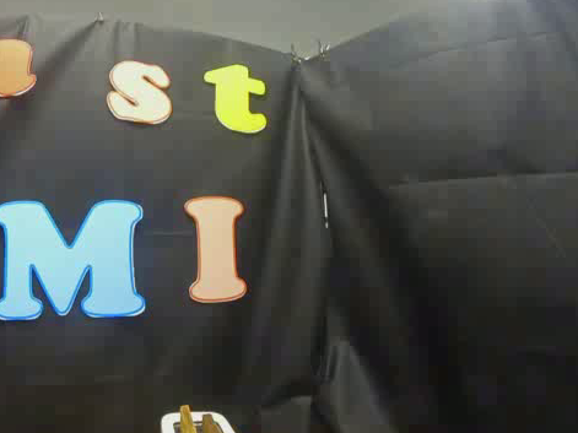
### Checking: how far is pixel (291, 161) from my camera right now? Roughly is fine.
Approximately 1.2m

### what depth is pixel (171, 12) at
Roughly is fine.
Approximately 1.2m

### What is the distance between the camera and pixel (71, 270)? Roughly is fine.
Approximately 0.8m

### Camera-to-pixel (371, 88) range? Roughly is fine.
Approximately 1.1m

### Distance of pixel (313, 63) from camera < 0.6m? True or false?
False

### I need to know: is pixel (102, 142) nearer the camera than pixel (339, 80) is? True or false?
True

